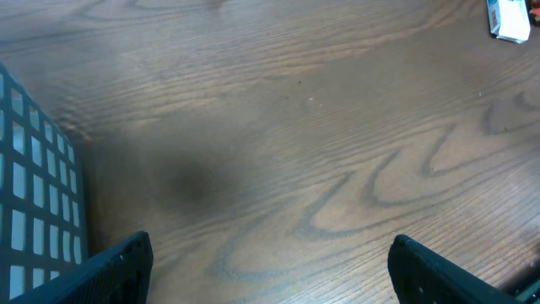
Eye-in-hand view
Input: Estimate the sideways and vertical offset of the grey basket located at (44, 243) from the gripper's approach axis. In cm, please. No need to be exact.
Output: left by 17 cm, then down by 8 cm
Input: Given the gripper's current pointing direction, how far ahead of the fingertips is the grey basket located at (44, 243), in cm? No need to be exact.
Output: ~8 cm
